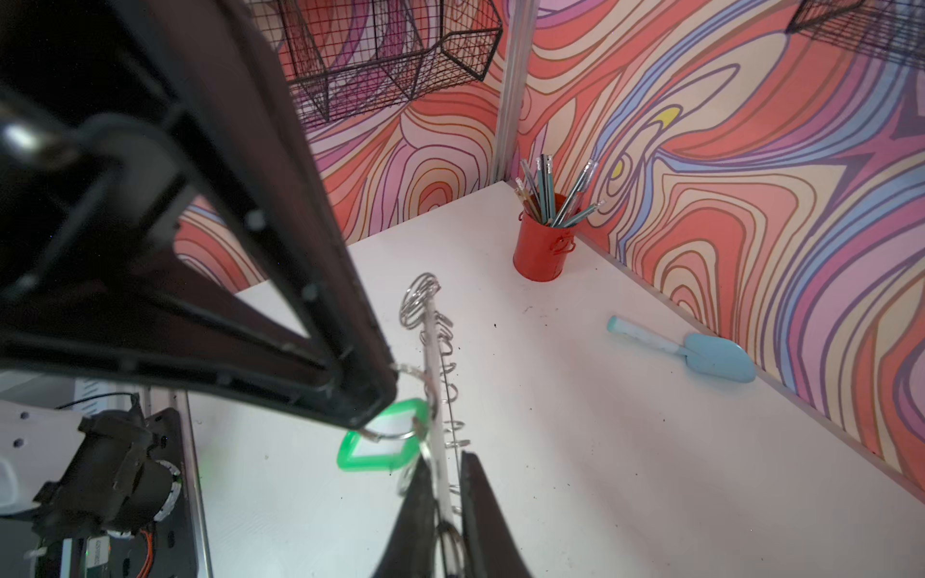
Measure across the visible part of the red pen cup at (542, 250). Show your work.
Physical size ≈ 8.3 cm
Endpoints: (517, 243), (565, 257)
Apparent size = sqrt((565 - 517)^2 + (257 - 243)^2) = 50 px
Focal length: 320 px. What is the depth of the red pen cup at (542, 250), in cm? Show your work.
Distance = focal length * physical size / apparent size = 320 * 8.3 / 50 = 53.1 cm
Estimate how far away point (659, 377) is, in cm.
47.2
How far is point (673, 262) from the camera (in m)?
0.56
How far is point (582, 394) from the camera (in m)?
0.46
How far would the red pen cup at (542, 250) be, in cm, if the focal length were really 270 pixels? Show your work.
Distance = focal length * physical size / apparent size = 270 * 8.3 / 50 = 44.8 cm
